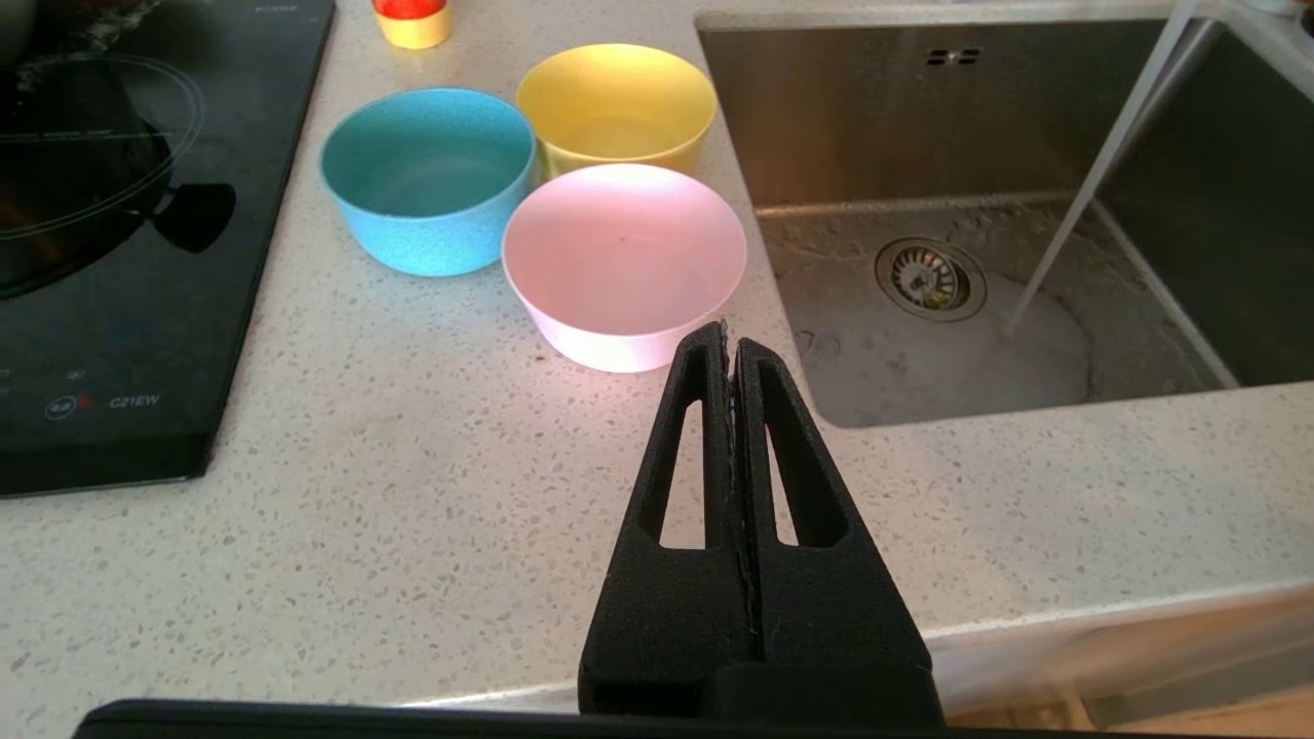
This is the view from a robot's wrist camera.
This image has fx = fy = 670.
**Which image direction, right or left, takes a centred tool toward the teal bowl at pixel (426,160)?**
left

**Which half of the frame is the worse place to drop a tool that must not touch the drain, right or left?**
right

